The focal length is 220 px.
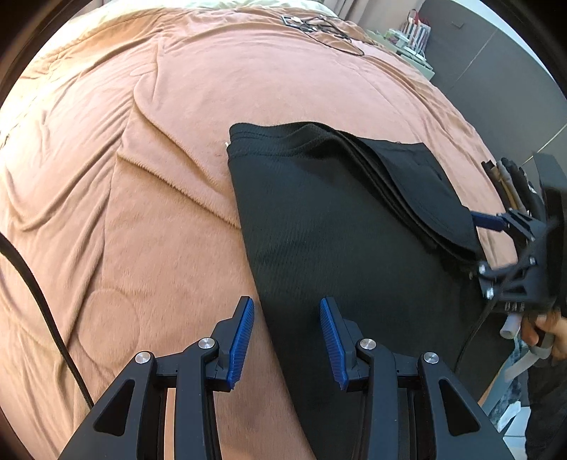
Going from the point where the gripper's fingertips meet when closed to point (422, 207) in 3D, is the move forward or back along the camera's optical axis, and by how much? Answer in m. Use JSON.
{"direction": "forward", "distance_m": 0.034}

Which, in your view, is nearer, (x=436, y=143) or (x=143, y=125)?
(x=143, y=125)

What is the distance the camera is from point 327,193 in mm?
149

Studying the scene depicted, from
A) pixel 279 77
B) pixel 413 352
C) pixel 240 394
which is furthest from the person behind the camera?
pixel 279 77

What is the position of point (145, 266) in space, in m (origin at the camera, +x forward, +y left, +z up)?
(0.115, 0.086, -0.014)

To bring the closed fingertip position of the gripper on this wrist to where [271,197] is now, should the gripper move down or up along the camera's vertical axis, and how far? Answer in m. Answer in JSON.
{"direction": "up", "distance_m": 0.064}

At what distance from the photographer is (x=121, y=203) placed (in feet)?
0.408

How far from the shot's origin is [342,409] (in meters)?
0.104

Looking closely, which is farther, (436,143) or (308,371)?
(436,143)

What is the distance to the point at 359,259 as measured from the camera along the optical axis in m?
0.138

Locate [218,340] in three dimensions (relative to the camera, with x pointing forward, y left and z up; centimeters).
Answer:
(7.7, 2.6, -3.8)

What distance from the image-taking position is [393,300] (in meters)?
0.133

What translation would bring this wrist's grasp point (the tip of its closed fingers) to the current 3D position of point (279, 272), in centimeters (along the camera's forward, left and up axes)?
(-0.7, 0.3, 1.9)

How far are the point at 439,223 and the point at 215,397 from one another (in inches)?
8.62

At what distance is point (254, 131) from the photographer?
154mm

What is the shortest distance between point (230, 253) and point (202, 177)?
0.062 metres

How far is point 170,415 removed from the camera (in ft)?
0.292

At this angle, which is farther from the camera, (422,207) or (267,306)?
(422,207)

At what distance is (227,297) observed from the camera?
121mm

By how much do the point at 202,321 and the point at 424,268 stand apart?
0.534 feet

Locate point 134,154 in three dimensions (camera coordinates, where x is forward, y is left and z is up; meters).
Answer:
(0.138, 0.124, 0.074)

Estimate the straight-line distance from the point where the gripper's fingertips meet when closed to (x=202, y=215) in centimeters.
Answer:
7.7

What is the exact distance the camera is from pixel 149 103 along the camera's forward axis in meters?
0.164

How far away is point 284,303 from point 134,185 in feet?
0.452

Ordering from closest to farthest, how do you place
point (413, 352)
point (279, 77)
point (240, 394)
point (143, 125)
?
point (240, 394) < point (413, 352) < point (143, 125) < point (279, 77)

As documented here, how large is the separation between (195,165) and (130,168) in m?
0.058

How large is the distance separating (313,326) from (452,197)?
20.8cm
